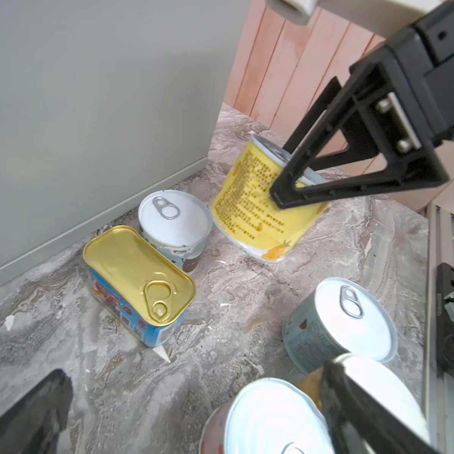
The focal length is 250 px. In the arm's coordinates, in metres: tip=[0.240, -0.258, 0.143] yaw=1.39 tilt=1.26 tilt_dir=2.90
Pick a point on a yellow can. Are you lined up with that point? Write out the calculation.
Yellow can: at (261, 204)
Where the gripper would land if lowered vertically: (155, 445)
Offset right in the image ≈ 0.049 m
Offset up in the image ≈ 0.101 m
Image right, in the arm's axes = (cos(yaw), sin(yaw)) = (cos(1.39), sin(1.39)) = (0.180, 0.984)
Image up, in the arm's axes = (-sin(yaw), cos(yaw)) = (-0.984, 0.180)
Move = offset right · image right + offset up · image up = 0.049 · (0.180, 0.984) + 0.101 · (-0.984, 0.180) = (-0.091, 0.066) m
Goal = tip + move = (0.240, -0.258) + (-0.091, 0.066) = (0.149, -0.192) m
Distance to move = √((-0.091)² + 0.066²) = 0.112 m
Lined up (within 0.02 m)? 0.112 ≥ 0.02, so no
